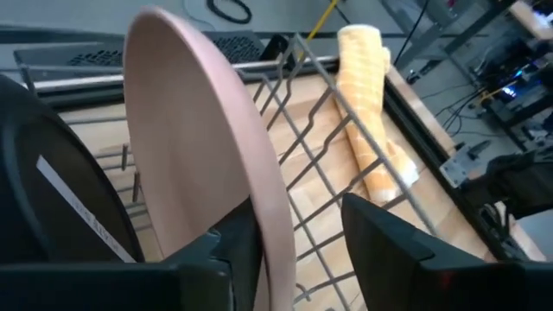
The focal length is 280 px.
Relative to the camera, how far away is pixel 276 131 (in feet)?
1.452

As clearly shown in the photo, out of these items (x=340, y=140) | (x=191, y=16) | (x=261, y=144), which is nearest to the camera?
(x=261, y=144)

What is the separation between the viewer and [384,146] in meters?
0.493

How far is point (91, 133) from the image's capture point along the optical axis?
309 mm

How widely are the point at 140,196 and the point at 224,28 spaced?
2002 mm

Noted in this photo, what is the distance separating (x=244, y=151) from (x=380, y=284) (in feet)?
0.179

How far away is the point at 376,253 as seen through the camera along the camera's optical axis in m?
0.077

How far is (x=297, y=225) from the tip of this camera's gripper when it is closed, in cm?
27.3

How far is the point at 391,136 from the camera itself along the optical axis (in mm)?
598

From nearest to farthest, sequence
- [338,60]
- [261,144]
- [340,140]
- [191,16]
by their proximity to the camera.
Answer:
[261,144] → [340,140] → [338,60] → [191,16]

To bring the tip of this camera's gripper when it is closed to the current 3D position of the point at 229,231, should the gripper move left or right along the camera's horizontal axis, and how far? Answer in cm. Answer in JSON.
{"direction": "left", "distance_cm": 2.3}

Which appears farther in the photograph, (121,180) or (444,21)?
(444,21)

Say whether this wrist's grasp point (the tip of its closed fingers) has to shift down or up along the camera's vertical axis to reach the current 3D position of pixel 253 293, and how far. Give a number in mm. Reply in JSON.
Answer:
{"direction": "down", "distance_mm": 21}

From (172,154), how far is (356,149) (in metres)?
0.355

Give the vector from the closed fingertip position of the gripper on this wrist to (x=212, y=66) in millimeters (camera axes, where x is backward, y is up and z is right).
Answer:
(10, 52, -33)

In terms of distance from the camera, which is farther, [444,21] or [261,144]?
[444,21]

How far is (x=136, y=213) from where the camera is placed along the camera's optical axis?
286 millimetres

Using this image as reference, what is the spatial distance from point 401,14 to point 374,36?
2.071 meters

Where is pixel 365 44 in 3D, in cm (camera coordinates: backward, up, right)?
(-64.3, 26.3, 20.1)

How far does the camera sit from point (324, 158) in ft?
1.522

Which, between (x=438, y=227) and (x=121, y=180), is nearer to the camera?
(x=121, y=180)

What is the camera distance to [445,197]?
58.0cm

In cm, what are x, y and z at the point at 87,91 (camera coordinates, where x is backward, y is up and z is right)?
(-32.0, 7.8, -22.1)

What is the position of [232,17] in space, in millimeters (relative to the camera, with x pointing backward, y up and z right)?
(-2129, 1077, -351)

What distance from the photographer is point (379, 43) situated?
0.676 metres

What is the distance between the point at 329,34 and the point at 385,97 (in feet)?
7.687

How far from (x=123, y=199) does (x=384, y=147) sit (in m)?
0.406
